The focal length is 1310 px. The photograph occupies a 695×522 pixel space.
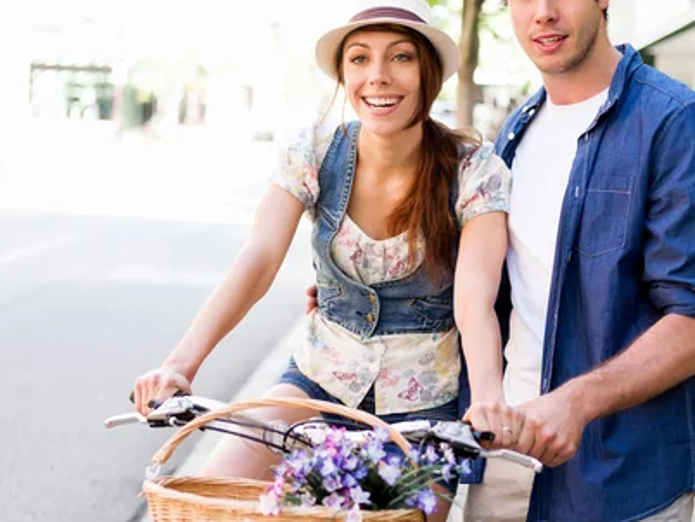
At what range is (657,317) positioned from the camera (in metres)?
2.51

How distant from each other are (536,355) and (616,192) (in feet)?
1.23

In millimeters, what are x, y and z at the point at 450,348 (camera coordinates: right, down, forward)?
(218, 185, 2794)

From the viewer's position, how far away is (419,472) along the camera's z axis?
2020 millimetres

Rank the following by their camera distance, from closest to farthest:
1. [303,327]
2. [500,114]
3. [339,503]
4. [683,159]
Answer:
1. [339,503]
2. [683,159]
3. [303,327]
4. [500,114]

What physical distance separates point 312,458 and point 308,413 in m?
0.72

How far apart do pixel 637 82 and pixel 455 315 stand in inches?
23.0

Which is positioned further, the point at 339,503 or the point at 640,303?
the point at 640,303

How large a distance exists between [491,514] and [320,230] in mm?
714

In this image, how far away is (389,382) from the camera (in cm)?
276

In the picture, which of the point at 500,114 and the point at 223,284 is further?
the point at 500,114

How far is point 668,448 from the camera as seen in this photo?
99.1 inches

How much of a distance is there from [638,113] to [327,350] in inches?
32.6

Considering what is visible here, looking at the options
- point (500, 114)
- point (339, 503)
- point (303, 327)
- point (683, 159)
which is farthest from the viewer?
point (500, 114)

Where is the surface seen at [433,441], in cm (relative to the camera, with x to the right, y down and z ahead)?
(14, 29, 209)

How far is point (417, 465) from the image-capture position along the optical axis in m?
2.00

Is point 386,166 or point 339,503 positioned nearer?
point 339,503

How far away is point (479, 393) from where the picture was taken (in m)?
2.49

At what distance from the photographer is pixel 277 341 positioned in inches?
435

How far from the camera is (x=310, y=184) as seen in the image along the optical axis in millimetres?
2850

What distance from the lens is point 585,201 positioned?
2.54 m

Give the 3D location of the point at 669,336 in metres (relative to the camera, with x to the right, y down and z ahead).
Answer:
(0.58, 0.14, 2.38)

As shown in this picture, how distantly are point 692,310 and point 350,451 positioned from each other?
76 centimetres
